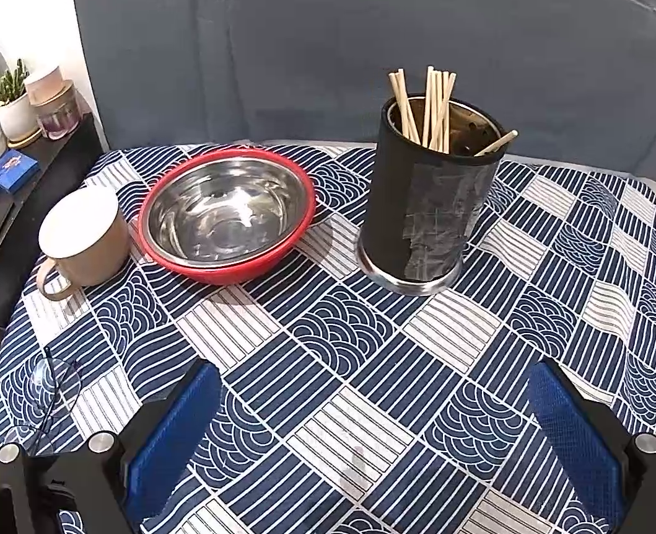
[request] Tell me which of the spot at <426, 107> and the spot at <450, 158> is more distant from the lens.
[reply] I'd go with the spot at <426, 107>.
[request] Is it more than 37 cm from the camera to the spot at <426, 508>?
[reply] No.
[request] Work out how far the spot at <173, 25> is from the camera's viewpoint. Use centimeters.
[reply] I'd say 37.7 cm.
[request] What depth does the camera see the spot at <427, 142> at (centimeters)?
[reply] I'd estimate 32.4 cm.
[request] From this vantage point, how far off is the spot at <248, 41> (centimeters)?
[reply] Roughly 40.0 cm.
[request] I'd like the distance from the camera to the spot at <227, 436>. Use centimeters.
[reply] 27.7 cm.
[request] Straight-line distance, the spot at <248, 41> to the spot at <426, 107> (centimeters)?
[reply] Roughly 24.6 cm in a straight line.
